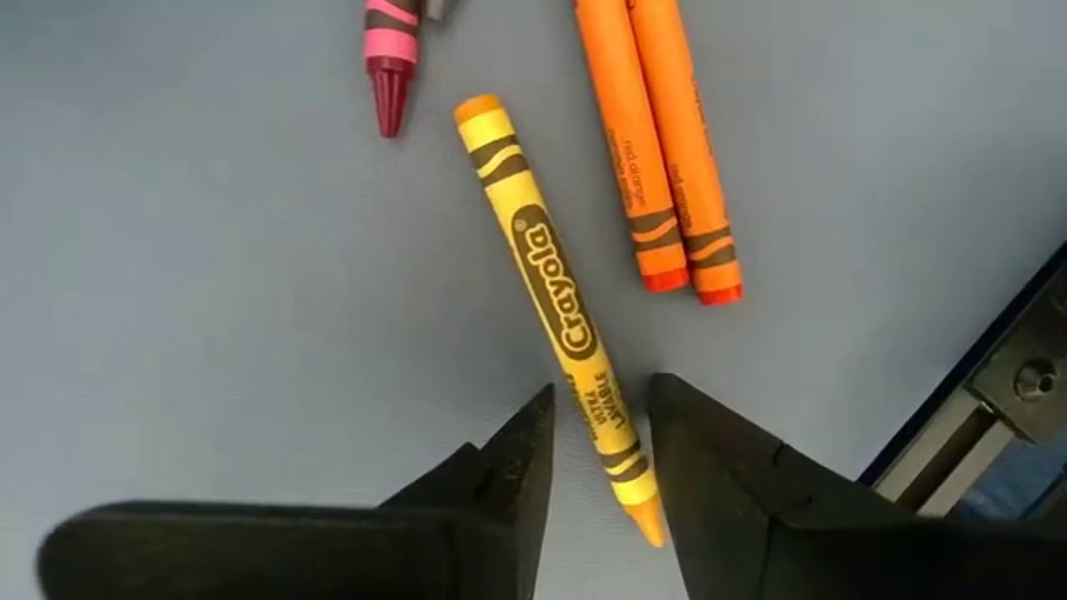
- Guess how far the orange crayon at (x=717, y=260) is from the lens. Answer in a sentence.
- The distance from the camera to the orange crayon at (x=717, y=260) is 94 mm.
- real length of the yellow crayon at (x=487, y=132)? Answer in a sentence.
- The true length of the yellow crayon at (x=487, y=132), not its pixel size, is 90 mm.
